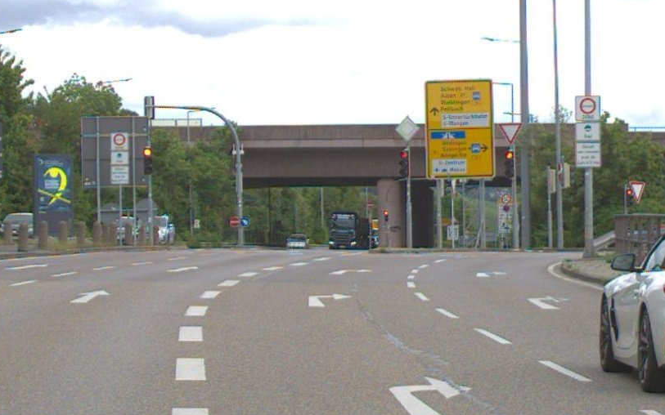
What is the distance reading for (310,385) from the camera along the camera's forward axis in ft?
72.4

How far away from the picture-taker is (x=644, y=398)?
837 inches

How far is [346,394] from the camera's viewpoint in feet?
69.5

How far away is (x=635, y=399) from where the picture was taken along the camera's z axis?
68.7ft

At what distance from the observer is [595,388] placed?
21791mm

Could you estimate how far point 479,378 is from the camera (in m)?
23.3

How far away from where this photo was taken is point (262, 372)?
23.5m
